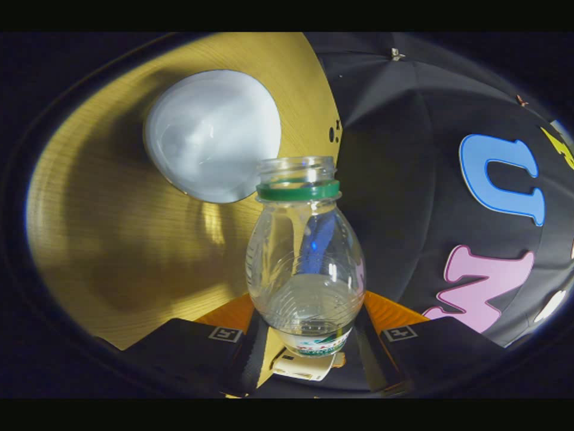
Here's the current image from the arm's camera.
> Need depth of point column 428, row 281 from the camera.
Roughly 32.7cm from the viewpoint.
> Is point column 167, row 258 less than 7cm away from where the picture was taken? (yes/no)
No.
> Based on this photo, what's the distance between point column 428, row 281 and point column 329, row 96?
Roughly 61.6cm in a straight line.
